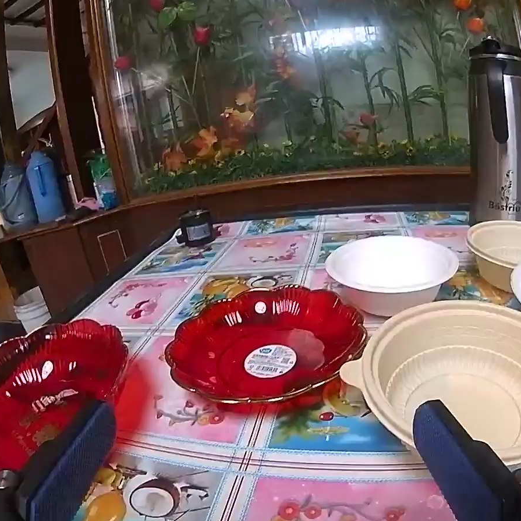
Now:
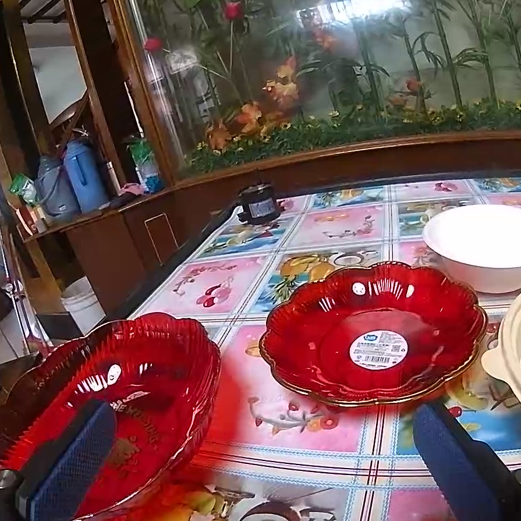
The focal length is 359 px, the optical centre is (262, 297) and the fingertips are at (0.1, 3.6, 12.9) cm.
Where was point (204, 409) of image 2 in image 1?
[114, 402]
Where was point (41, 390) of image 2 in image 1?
out of view
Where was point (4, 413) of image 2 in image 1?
out of view
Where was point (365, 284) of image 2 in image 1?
[266, 304]
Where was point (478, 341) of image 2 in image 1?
[353, 357]
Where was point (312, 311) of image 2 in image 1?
[218, 325]
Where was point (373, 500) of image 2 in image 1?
[241, 484]
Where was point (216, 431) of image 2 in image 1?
[124, 421]
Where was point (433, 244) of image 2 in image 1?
[332, 270]
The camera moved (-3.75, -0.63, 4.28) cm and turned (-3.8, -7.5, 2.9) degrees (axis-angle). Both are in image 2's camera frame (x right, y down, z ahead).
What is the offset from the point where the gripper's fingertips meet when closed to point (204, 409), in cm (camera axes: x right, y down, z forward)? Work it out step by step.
In image 1: (114, 402)
Lens distortion: too large to triangulate
Depth by eye ≈ 18.9 cm
Right of the camera ≈ -3.2 cm
Down from the camera ≈ 6.1 cm
Offset = (right, down, depth) - fingertips = (-3.2, 6.1, 18.9) - (0.1, 3.6, 12.9) = (-3.3, 2.5, 6.0) cm
Would the fingertips close on that exact spot? no
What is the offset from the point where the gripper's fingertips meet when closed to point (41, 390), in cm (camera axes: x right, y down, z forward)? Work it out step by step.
In image 1: out of view, so can't triangulate
Depth by eye ≈ 25.3 cm
Right of the camera ≈ -18.7 cm
Down from the camera ≈ 7.8 cm
Offset = (right, down, depth) - fingertips = (-18.7, 7.8, 25.3) - (0.1, 3.6, 12.9) = (-18.8, 4.2, 12.4) cm
Would the fingertips close on that exact spot? no
